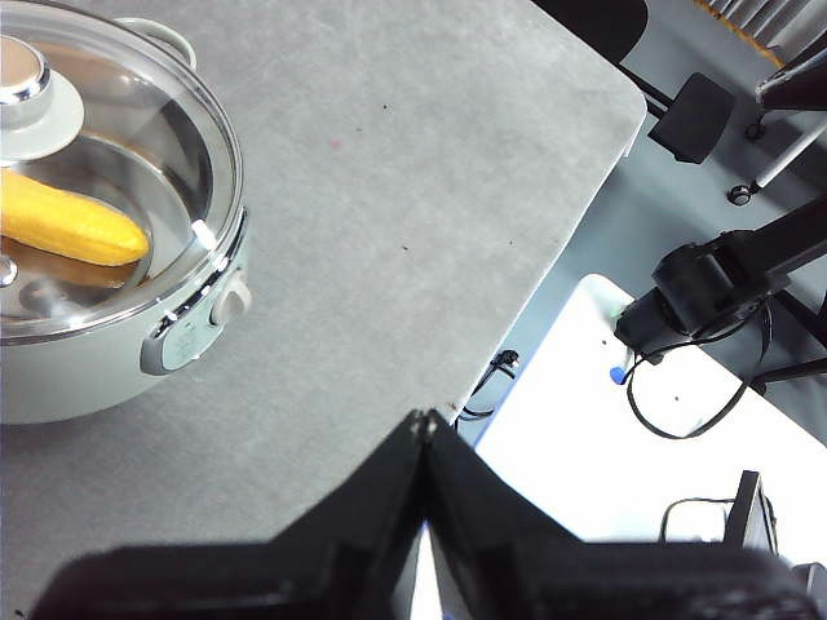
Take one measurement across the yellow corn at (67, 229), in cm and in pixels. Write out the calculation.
Physical span ≈ 4.0 cm
Edges: (58, 256), (80, 194)
Apparent span = √((80 − 58)² + (256 − 194)²) = 66 px
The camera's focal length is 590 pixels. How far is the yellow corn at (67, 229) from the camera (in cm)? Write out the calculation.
Depth = focal length × physical span / apparent span = 590 × 4.0 / 66 = 35.8 cm
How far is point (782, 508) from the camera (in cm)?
59.0
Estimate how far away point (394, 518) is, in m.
0.09
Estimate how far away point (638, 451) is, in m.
0.56
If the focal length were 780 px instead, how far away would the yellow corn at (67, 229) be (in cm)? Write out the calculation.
Depth = focal length × physical span / apparent span = 780 × 4.0 / 66 = 47.3 cm
